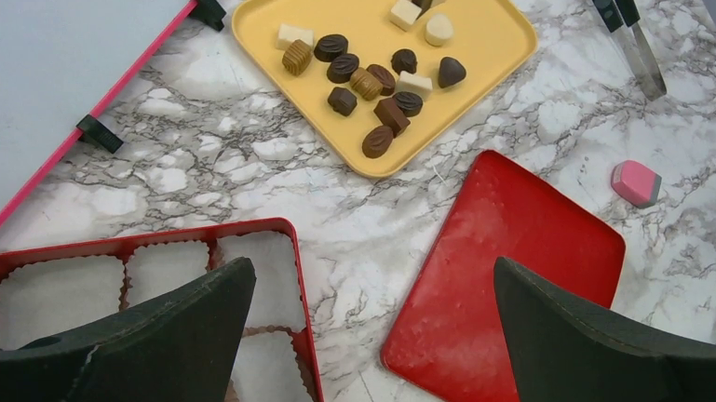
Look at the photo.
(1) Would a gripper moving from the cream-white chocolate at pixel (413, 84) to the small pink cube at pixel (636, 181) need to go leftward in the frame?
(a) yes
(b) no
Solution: b
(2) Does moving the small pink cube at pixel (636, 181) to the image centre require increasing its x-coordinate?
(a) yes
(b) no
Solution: b
